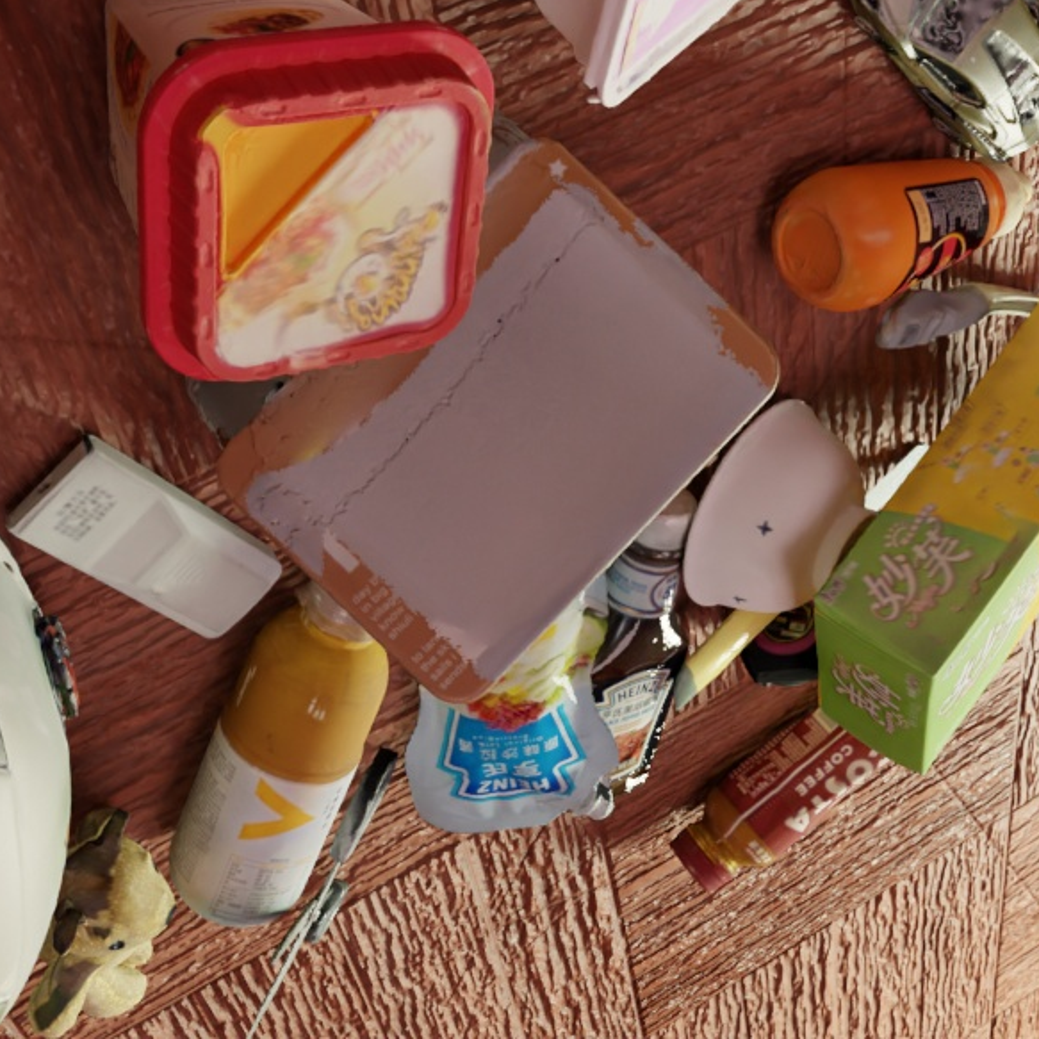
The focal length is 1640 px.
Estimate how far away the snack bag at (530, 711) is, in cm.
81.5
